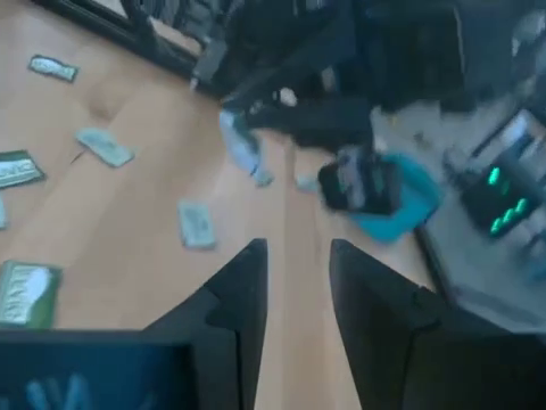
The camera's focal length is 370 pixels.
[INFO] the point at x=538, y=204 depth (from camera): 303 cm.
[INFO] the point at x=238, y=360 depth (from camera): 6 cm.
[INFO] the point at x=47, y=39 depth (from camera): 49 cm.
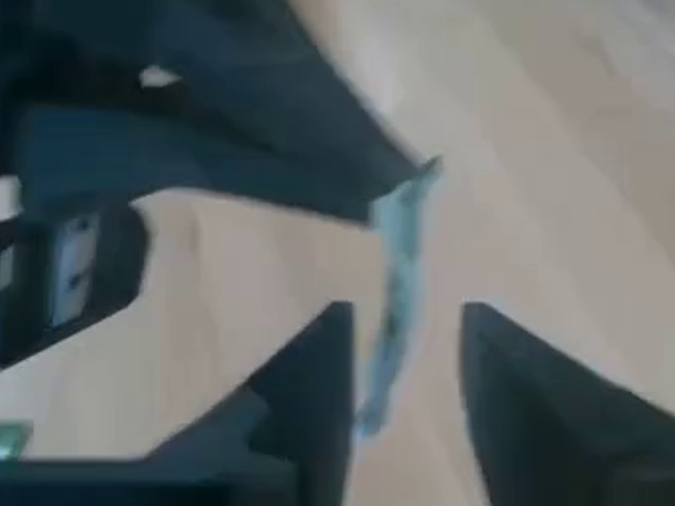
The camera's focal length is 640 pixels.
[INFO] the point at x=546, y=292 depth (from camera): 33 cm.
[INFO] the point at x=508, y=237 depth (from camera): 35 cm.
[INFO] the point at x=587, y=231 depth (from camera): 34 cm.
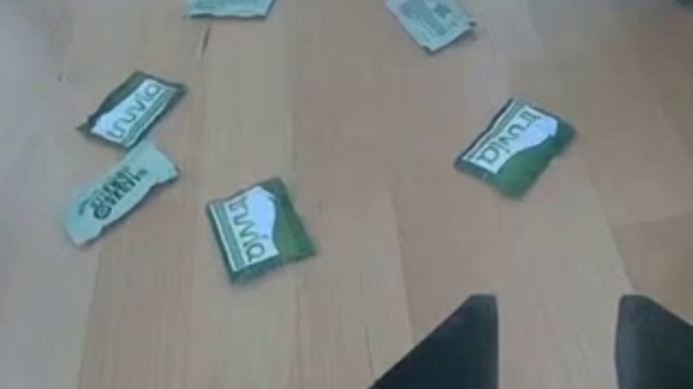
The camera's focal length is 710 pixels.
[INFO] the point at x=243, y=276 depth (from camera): 33 cm.
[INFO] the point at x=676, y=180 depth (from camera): 30 cm.
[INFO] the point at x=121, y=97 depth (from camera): 43 cm.
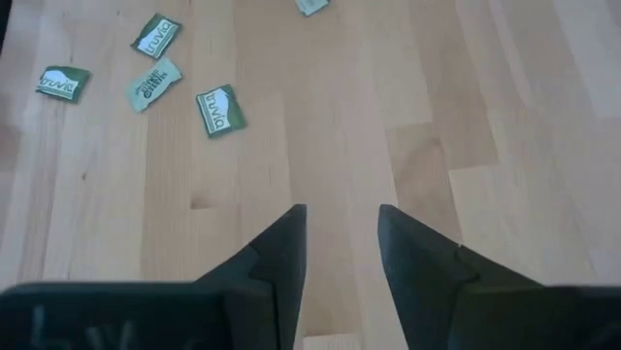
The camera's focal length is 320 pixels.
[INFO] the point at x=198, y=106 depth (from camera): 32 cm.
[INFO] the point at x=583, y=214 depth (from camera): 26 cm.
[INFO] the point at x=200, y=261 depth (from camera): 27 cm.
